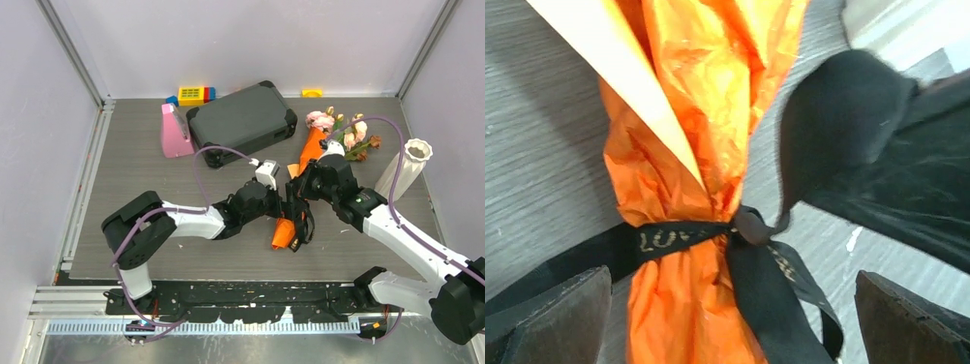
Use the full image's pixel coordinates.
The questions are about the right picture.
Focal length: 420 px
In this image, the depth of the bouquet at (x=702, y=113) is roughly 0.160 meters.
